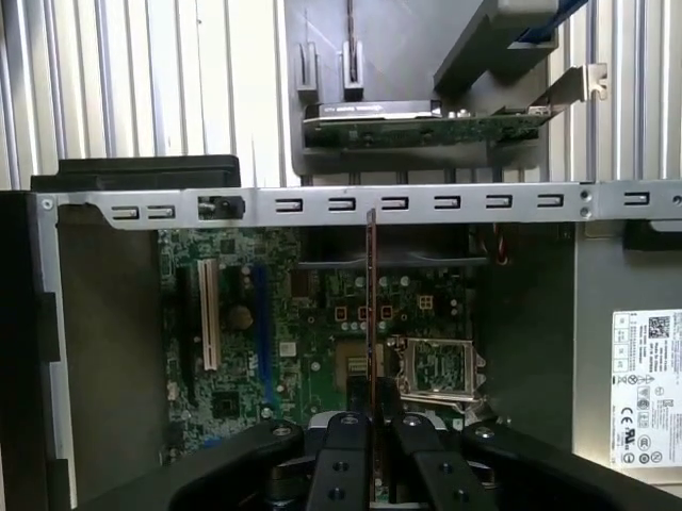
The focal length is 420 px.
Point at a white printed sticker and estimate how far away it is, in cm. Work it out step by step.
Pixel: (645, 389)
Edges: (645, 310), (645, 467)
Apparent size = 467 - 310 = 157 px
True size ≈ 7.8 cm
Distance from the camera = focal length · true size / apparent size = 420 · 7.8 / 157 = 20.9 cm
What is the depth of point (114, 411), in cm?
27.0
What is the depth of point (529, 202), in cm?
17.7
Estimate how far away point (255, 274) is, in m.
0.333
